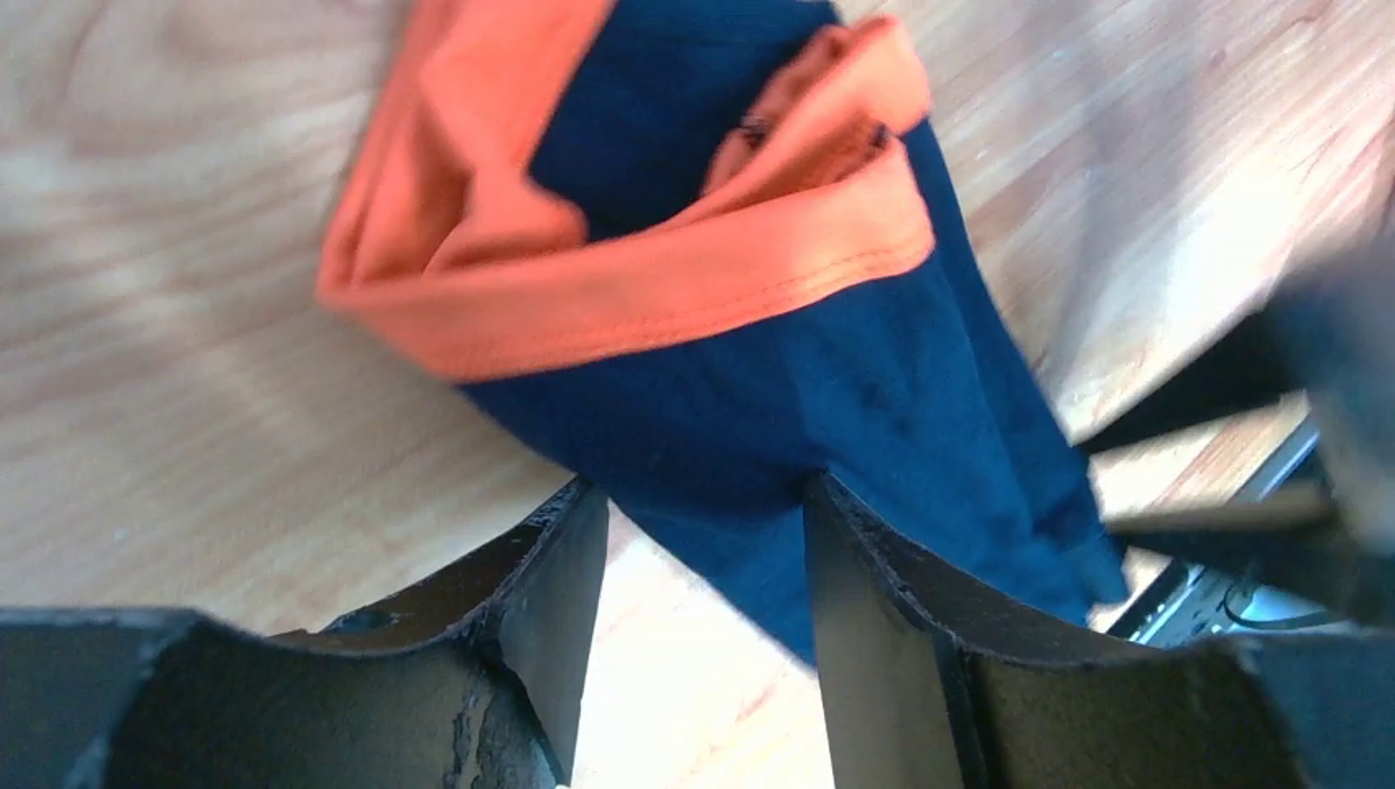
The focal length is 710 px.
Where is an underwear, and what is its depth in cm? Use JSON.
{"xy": [647, 239], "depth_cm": 11.5}
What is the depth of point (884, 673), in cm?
8.2
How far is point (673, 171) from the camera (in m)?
0.133
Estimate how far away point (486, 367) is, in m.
0.119
